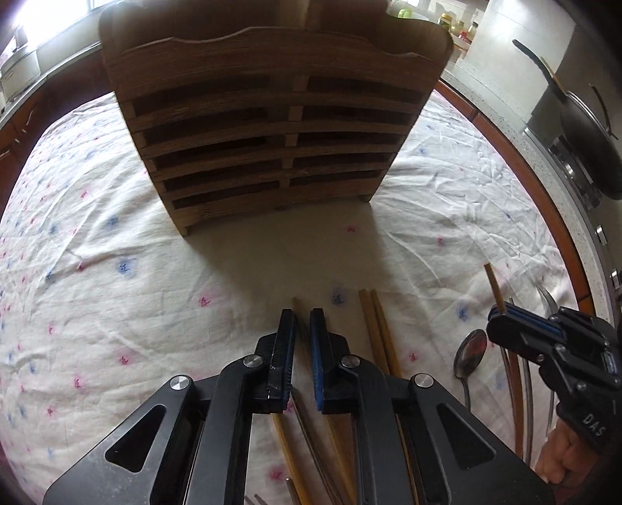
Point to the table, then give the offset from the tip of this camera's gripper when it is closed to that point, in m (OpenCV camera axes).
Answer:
(116, 272), offset (-0.118, -0.024, -0.008)

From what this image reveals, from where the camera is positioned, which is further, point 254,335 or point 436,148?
point 436,148

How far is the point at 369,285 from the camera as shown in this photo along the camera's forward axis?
14.4cm

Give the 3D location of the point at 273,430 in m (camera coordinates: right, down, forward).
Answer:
(-0.013, 0.090, 0.099)

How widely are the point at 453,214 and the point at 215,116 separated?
206 millimetres

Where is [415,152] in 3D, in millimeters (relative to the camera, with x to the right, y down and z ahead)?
(127, -112, 222)

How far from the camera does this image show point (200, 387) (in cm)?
7.0

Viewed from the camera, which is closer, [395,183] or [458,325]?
[458,325]

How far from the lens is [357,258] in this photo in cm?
15.1

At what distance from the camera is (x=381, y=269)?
150mm

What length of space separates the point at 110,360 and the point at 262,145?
14.7 centimetres

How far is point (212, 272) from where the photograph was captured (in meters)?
0.133

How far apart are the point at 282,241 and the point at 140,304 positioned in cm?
9.6

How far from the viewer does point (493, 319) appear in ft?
0.308

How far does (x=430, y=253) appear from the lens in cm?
16.3

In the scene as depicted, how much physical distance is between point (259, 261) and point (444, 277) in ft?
0.436

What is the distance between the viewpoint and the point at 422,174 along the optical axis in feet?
0.673

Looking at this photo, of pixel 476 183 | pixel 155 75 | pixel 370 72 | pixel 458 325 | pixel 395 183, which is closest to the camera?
pixel 155 75

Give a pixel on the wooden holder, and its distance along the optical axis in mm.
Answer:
(272, 128), 96 mm
